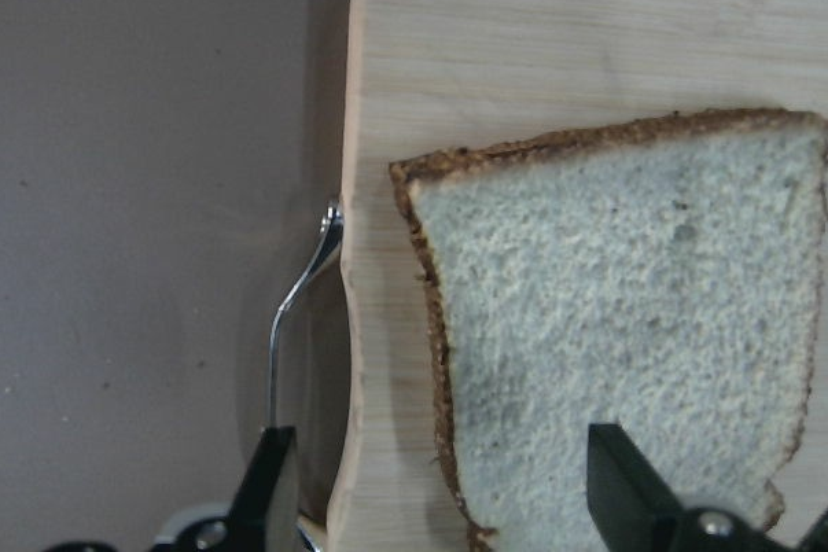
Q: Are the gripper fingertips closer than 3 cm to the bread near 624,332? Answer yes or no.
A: no
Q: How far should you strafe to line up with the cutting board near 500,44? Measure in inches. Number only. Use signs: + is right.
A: 0.6
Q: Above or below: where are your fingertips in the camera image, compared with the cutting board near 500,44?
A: below
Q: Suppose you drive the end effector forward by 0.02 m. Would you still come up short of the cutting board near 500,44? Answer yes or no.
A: no
